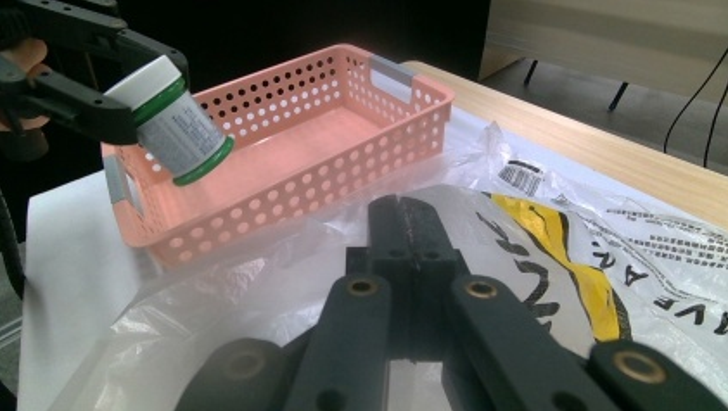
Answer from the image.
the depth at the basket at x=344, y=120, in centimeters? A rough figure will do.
49 centimeters

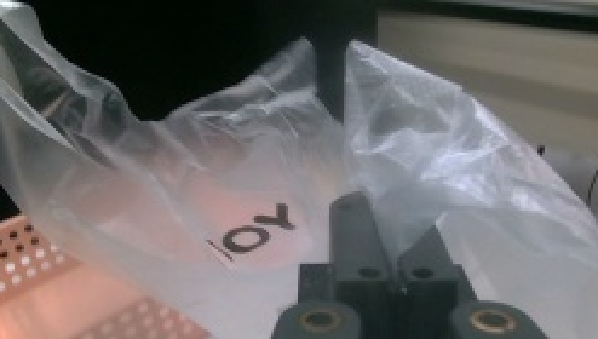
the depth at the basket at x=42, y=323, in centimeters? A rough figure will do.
51 centimeters

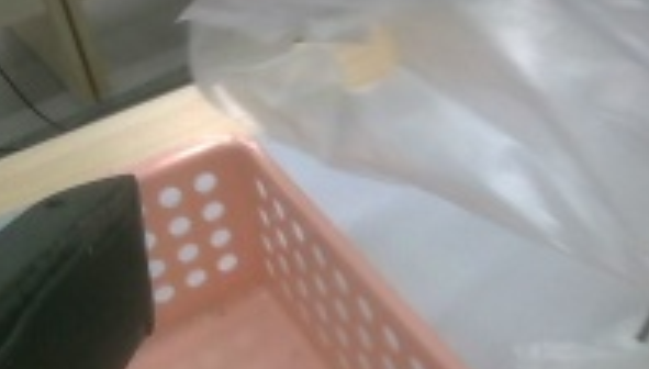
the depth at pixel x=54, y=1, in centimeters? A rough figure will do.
145 centimeters

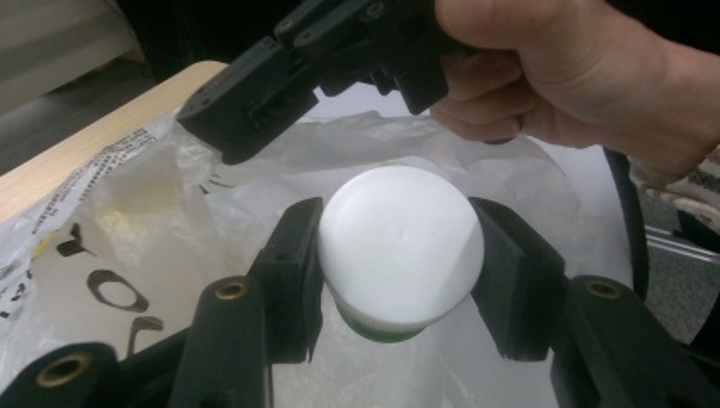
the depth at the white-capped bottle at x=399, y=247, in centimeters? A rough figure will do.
7 centimeters

